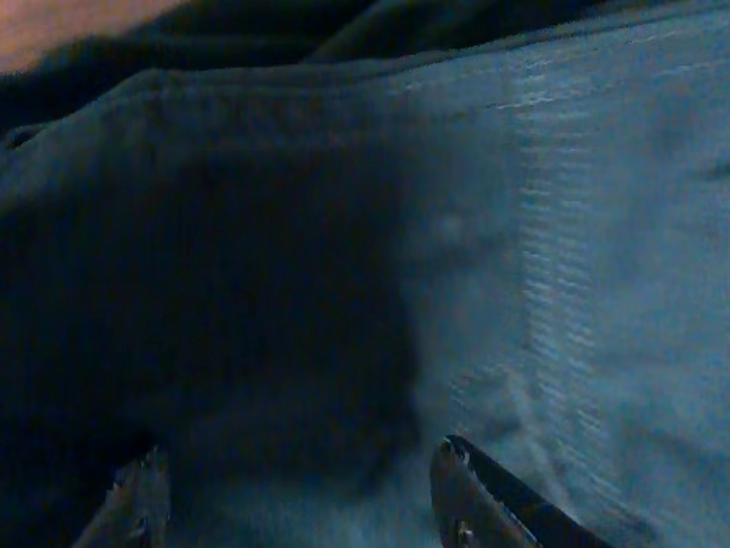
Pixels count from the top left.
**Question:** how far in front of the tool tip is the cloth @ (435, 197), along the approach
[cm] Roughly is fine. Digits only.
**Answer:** 7

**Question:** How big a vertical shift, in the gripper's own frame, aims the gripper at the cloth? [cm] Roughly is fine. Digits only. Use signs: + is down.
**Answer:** -3

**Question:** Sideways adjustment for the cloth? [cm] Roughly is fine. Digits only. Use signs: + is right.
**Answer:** +4

